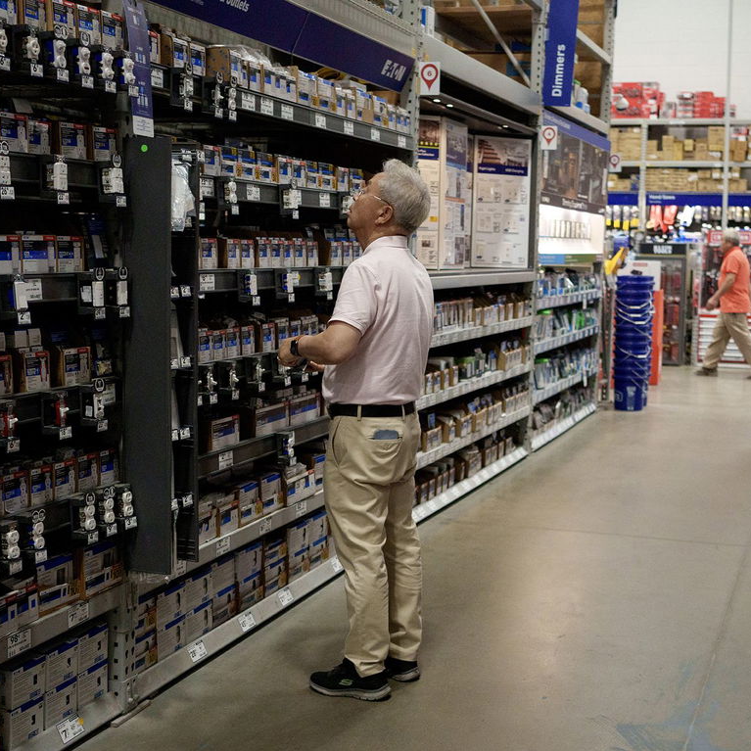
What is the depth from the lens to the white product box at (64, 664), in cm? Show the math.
Opposite edges: (76, 638), (47, 690)
Physical span across the view ≈ 18.0 cm
Apparent span = sqrt((76 - 47)^2 + (690 - 638)^2) = 60 px
Focal length ≈ 1070 px
Distance from the camera = focal length * physical span / apparent span = 1070 * 18.0 / 60 = 321.0 cm
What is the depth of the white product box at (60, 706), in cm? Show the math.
Opposite edges: (75, 678), (47, 728)
Physical span across the view ≈ 17.3 cm
Apparent span = sqrt((75 - 47)^2 + (728 - 678)^2) = 57 px
Distance from the camera = focal length * physical span / apparent span = 1070 * 17.3 / 57 = 324.8 cm
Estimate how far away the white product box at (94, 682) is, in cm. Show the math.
Opposite edges: (107, 661), (79, 708)
Physical span across the view ≈ 17.6 cm
Apparent span = sqrt((107 - 79)^2 + (708 - 661)^2) = 55 px
Distance from the camera = focal length * physical span / apparent span = 1070 * 17.6 / 55 = 342.4 cm
